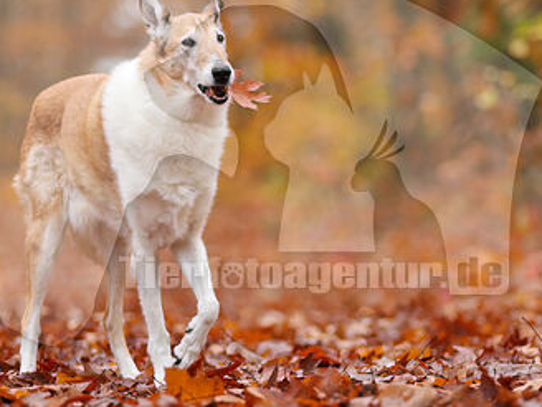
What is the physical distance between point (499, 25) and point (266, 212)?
5.29 metres

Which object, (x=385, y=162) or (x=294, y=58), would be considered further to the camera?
(x=294, y=58)

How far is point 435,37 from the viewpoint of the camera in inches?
640

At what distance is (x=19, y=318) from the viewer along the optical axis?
7.84 meters

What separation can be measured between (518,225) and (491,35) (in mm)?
3335

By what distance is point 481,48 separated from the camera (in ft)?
46.6

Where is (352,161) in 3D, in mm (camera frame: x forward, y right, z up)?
(16156, 1256, 649)

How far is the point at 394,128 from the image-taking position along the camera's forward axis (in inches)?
571

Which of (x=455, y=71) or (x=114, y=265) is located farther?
(x=455, y=71)

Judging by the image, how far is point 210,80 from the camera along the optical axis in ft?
18.2

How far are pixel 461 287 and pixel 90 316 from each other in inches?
146

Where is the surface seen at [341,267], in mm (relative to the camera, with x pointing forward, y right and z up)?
(11595, 772, -699)

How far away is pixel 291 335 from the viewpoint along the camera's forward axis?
283 inches

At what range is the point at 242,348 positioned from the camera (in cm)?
650

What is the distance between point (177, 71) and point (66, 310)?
420 centimetres

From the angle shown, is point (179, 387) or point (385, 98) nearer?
point (179, 387)

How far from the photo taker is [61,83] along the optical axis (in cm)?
670

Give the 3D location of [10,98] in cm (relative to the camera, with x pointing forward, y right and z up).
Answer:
(1518, -380, 153)

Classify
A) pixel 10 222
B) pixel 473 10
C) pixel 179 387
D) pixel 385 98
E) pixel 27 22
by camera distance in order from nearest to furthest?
pixel 179 387
pixel 10 222
pixel 473 10
pixel 385 98
pixel 27 22

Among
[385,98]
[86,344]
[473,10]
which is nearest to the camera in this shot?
[86,344]

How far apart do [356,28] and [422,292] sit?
12.0m

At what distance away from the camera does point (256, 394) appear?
179 inches

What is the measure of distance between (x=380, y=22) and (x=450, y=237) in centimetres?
768
